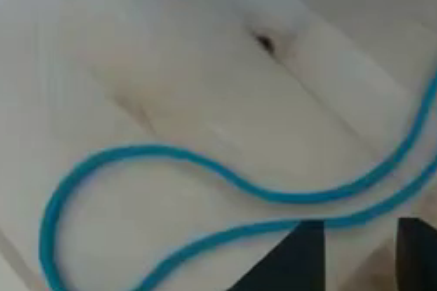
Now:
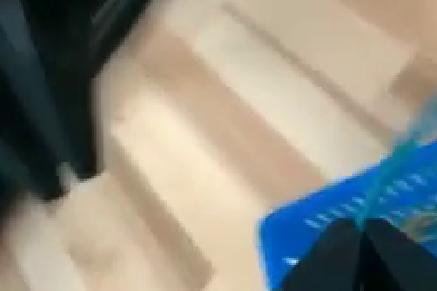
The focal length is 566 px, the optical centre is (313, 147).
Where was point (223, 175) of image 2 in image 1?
out of view
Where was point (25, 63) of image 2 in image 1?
out of view
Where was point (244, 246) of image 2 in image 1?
out of view
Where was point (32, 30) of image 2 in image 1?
out of view
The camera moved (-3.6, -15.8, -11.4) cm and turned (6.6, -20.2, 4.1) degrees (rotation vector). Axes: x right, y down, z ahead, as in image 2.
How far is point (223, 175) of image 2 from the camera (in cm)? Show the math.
In image 1: out of view, so can't triangulate
Depth ≈ 36.8 cm
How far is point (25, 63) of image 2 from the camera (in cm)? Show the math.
In image 1: out of view, so can't triangulate
Depth ≈ 16.3 cm
